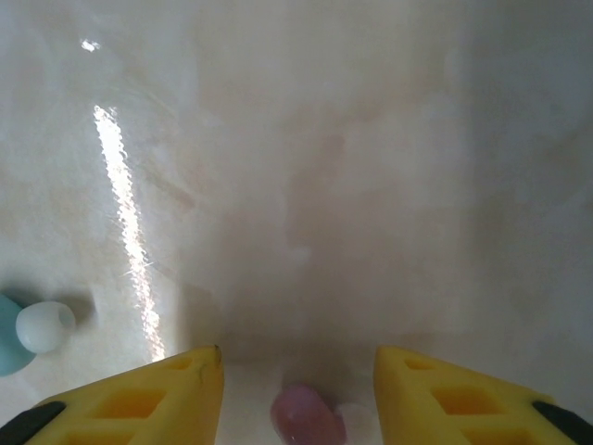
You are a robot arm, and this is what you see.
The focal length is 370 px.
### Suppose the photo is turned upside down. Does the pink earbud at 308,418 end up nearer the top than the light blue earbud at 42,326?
yes

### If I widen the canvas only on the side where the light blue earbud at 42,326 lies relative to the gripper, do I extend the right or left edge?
left

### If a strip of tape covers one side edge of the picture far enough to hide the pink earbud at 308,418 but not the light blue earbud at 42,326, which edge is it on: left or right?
right

